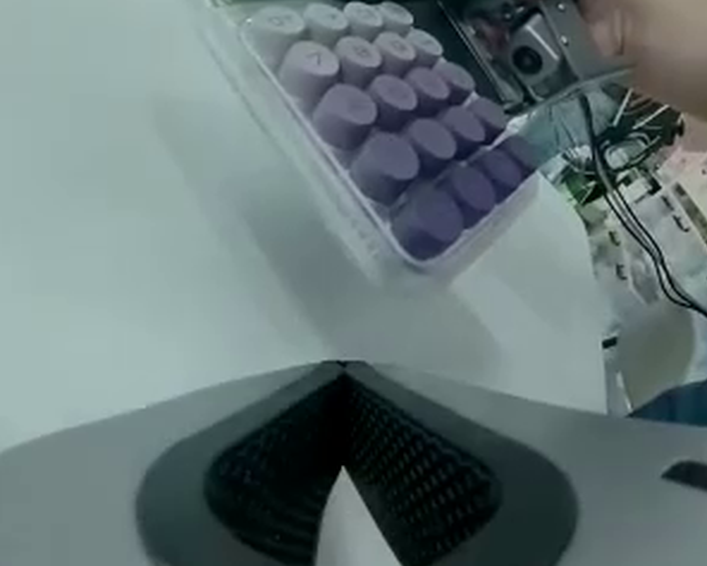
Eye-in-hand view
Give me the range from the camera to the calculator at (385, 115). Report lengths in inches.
Around 3.8 inches.

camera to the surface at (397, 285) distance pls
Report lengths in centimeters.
Around 9.5 centimeters.

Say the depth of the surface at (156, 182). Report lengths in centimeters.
Around 14.6 centimeters.

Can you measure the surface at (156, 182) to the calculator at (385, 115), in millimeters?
Around 112 millimeters.

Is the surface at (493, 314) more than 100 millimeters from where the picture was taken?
Yes.

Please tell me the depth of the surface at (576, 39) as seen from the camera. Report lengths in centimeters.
Around 13.9 centimeters.

